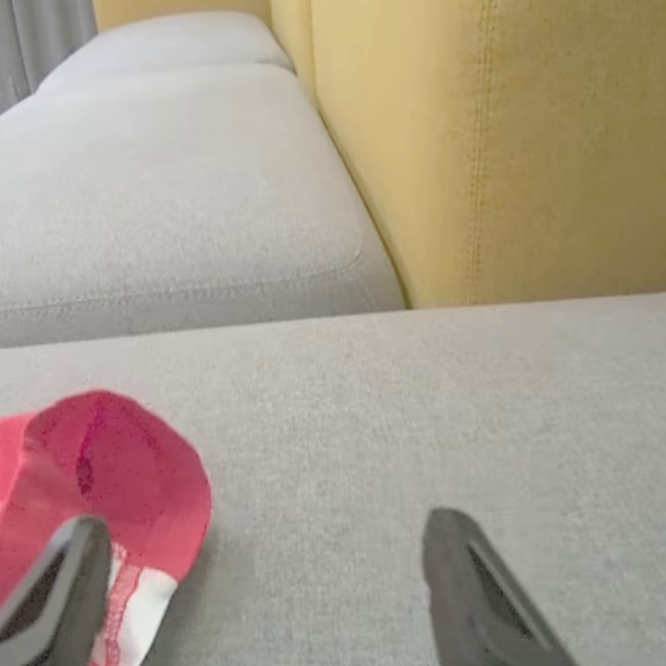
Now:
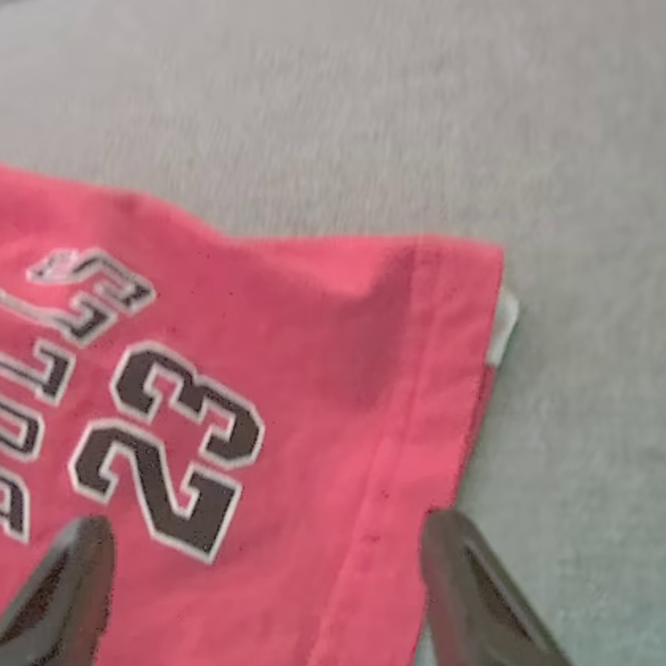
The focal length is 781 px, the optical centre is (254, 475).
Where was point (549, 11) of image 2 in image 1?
[198, 449]
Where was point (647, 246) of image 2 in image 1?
[230, 643]
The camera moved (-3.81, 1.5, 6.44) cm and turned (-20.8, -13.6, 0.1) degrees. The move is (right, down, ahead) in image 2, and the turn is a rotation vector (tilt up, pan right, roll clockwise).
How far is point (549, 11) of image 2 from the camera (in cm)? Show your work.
Match in image 1: (198, 449)
Lens distortion: too large to triangulate
Depth by eye ≈ 23.5 cm
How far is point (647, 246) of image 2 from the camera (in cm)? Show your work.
Match in image 1: (230, 643)
Lens distortion: small
Without the rotation = (230, 643) rotated by (20.8, 13.6, -0.1) degrees = (419, 355)
Parallax in x = 419 - 647 = -228 px
Pixels from centre = 419 - 254 = 165 px
Depth = (focal length × move right - pixels from centre × move ahead) / parallax = (781 × (-3.81) - 165 × 6.44) / (-228) = (-2975.61 - 1062.6) / (-228) = -4038.21 / (-228) = 17.7 cm
